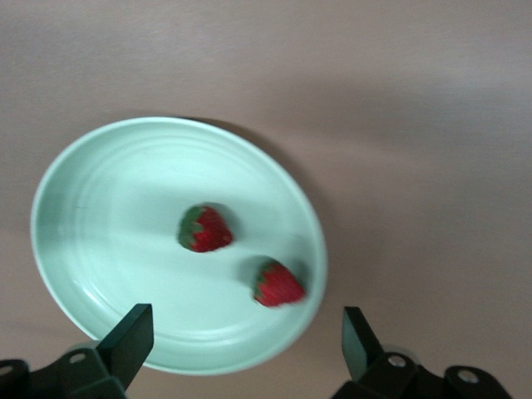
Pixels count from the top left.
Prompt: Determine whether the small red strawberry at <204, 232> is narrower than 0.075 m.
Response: yes

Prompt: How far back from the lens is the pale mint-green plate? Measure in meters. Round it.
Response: 0.22 m

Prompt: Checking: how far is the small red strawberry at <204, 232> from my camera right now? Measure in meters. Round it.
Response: 0.20 m

